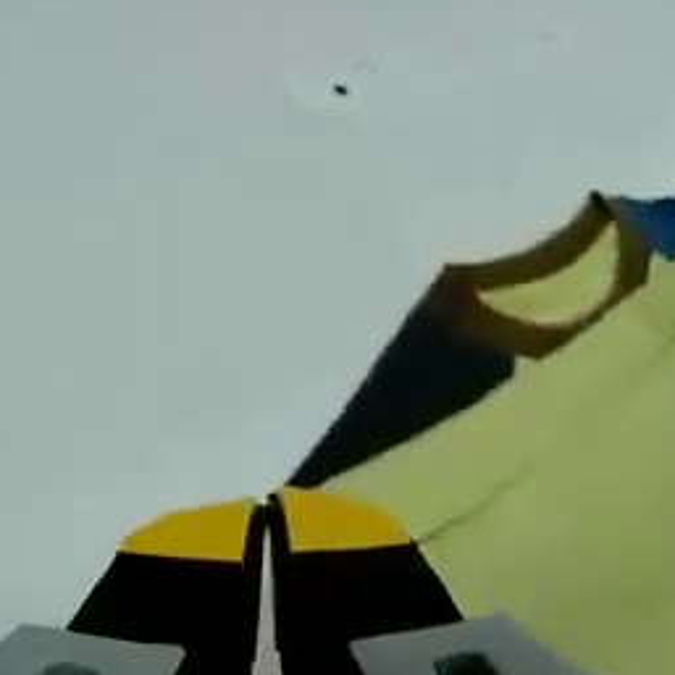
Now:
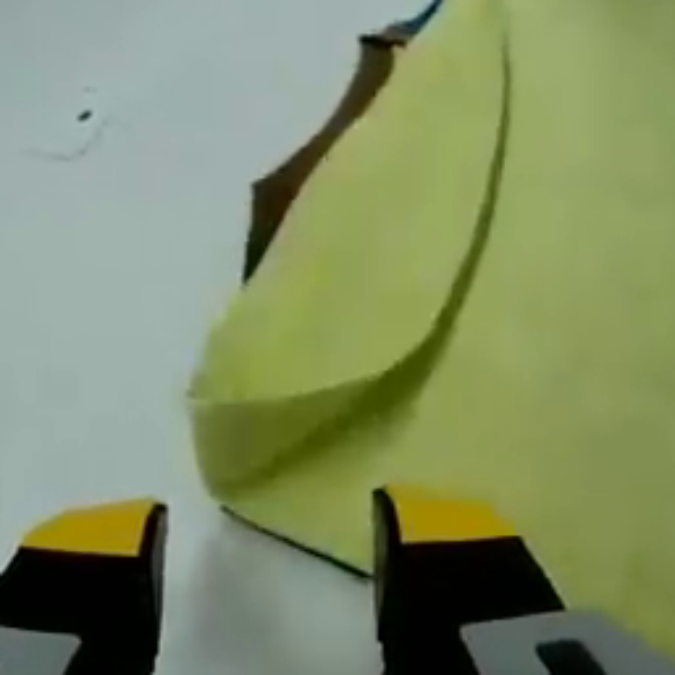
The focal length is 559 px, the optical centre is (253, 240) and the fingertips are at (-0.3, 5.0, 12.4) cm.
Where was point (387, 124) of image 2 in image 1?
[569, 297]
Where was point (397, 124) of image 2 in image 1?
[579, 298]
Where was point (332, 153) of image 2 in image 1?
[519, 288]
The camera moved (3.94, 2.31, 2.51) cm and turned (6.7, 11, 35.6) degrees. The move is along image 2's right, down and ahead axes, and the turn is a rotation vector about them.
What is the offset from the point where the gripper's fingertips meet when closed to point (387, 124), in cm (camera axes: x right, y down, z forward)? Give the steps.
Match in image 1: (569, 297)
Lens distortion: too large to triangulate
Depth ≈ 21.8 cm
Right of the camera ≈ 5.4 cm
Down from the camera ≈ -4.7 cm
Offset = (right, down, depth) − fingertips = (5.4, -4.7, 21.8) − (-0.3, 5.0, 12.4) = (5.7, -9.7, 9.4) cm
Between the fingers? no
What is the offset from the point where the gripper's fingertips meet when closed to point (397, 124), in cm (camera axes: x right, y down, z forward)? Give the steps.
Match in image 1: (579, 298)
Lens distortion: too large to triangulate
Depth ≈ 21.6 cm
Right of the camera ≈ 5.8 cm
Down from the camera ≈ -4.7 cm
Offset = (right, down, depth) − fingertips = (5.8, -4.7, 21.6) − (-0.3, 5.0, 12.4) = (6.1, -9.7, 9.2) cm
Between the fingers? no
